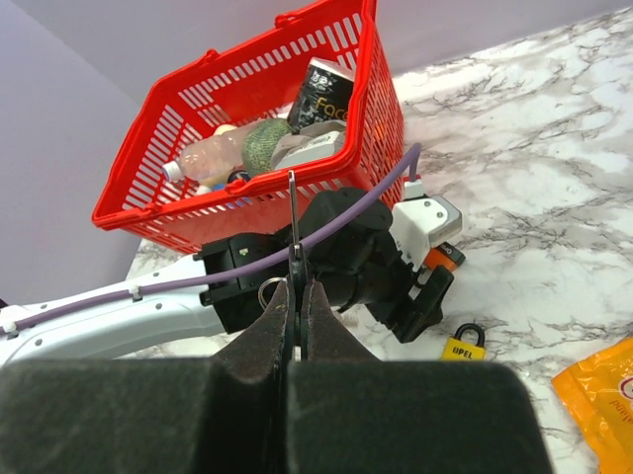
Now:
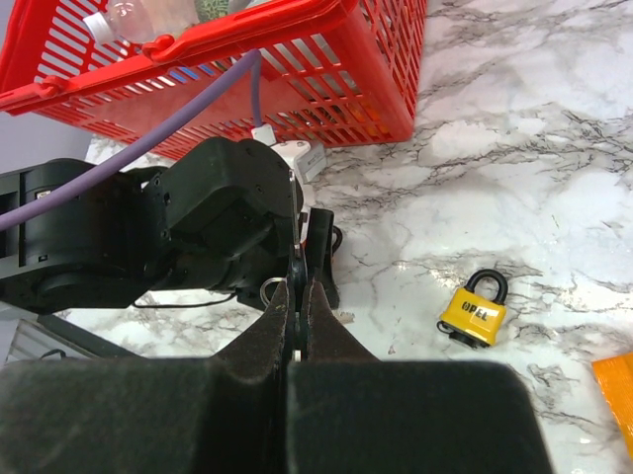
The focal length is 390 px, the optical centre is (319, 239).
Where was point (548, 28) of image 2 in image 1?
[485, 161]
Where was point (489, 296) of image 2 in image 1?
[472, 343]
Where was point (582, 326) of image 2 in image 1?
[541, 358]
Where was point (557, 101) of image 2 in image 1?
[498, 206]
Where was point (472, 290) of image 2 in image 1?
[459, 339]
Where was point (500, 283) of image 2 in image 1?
[479, 333]
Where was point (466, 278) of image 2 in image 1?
[453, 332]
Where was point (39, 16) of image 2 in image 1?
[131, 163]
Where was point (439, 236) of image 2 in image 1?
hidden
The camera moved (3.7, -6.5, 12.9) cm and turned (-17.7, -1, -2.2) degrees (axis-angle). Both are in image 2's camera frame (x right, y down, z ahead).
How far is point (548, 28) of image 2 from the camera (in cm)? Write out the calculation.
In image 1: (485, 161)
Lens distortion: small
Without the rotation = (485, 161) rotated by (17.7, 1, 2.2) degrees = (519, 29)
Parallax in x = 519 - 548 = -29 px
Pixels from centre = 519 - 319 = 200 px
Depth = (focal length * move right - pixels from centre * move ahead) / parallax = (390 * 3.7 - 200 * 12.9) / (-29) = (1443 - 2580) / (-29) = -1137 / (-29) = 39.2 cm
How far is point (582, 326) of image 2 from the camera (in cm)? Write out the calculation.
In image 1: (541, 358)
Lens distortion: small
Without the rotation = (541, 358) rotated by (17.7, 1, 2.2) degrees = (537, 243)
Parallax in y = 243 - 326 = -83 px
Pixels from centre = 243 - 239 = 4 px
Depth = (focal length * move down - pixels from centre * move ahead) / parallax = (390 * (-6.5) - 4 * 12.9) / (-83) = (-2535 - 51.6) / (-83) = -2586.6 / (-83) = 31.2 cm
